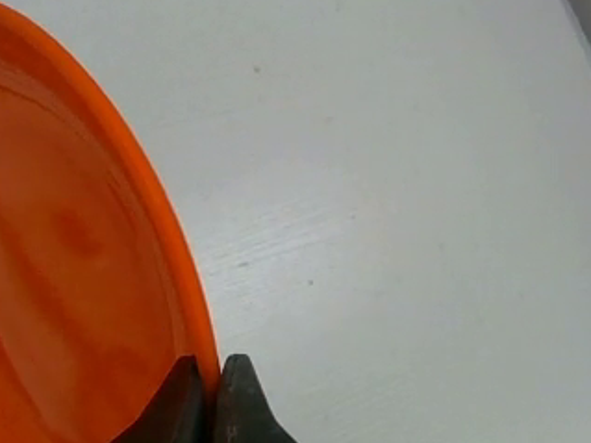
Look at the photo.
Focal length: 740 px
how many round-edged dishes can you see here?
just one
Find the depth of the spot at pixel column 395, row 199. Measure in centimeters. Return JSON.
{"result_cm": 51.9}
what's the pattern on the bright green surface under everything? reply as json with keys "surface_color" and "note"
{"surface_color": "white or light grey", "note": "the surface isn't green, and it's mostly plain with a few small dark specks"}
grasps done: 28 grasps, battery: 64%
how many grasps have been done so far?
28 grasps have been done so far.
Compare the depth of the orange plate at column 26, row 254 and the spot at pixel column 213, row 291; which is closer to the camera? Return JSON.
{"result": "orange plate at column 26, row 254"}
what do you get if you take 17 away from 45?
it's 28
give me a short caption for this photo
gripper at the rim of a dish
